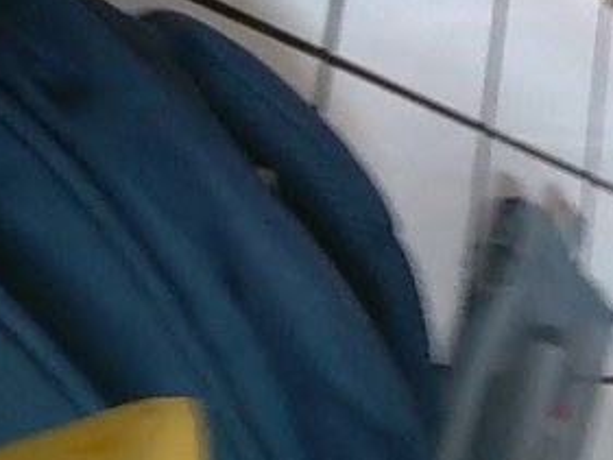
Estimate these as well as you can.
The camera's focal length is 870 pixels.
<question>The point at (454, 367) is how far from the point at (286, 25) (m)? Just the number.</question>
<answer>0.154</answer>
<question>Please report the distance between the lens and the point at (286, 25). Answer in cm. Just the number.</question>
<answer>27.5</answer>
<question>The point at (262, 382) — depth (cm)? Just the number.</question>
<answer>19.6</answer>
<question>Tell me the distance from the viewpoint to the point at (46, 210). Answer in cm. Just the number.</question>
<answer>15.6</answer>
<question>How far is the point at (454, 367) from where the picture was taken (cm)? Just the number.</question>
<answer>34.5</answer>
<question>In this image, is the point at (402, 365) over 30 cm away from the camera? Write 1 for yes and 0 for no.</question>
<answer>0</answer>
